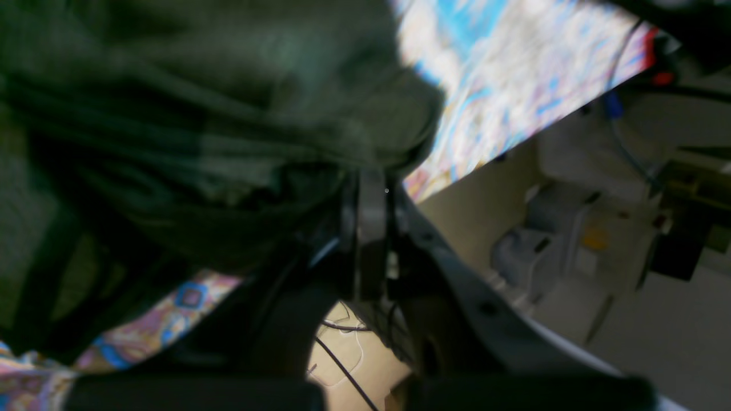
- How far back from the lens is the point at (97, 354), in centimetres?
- It's roughly 13.8 centimetres from the lens.
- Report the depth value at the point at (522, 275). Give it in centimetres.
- Its depth is about 181.2 centimetres.
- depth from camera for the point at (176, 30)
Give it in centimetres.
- The camera is 11.0 centimetres from the point at (176, 30).
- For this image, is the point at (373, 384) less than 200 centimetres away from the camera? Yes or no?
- Yes.
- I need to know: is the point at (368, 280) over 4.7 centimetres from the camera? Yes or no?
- Yes.
